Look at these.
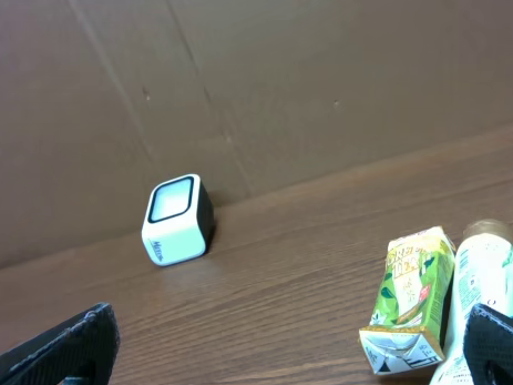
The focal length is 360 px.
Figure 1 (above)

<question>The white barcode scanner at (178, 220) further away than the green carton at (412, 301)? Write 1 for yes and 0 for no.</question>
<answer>1</answer>
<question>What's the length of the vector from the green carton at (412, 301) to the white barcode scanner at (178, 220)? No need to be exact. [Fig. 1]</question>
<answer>Approximately 356 millimeters.</answer>
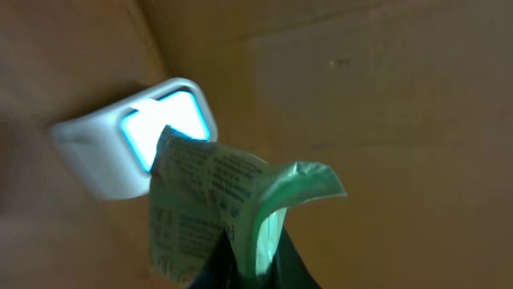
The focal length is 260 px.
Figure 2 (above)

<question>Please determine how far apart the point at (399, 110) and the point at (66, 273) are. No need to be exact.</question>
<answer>Close to 369 millimeters.</answer>
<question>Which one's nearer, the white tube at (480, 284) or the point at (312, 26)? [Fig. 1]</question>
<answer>The white tube at (480, 284), by the look of it.</answer>
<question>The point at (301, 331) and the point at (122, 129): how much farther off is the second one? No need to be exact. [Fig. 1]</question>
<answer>Something like 316 millimeters.</answer>
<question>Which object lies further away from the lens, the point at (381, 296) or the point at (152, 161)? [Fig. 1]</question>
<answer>Probably the point at (152, 161).</answer>
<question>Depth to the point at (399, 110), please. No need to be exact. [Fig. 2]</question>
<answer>It's roughly 275 millimeters from the lens.</answer>
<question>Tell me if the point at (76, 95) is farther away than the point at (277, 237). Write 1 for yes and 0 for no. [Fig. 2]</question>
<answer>1</answer>
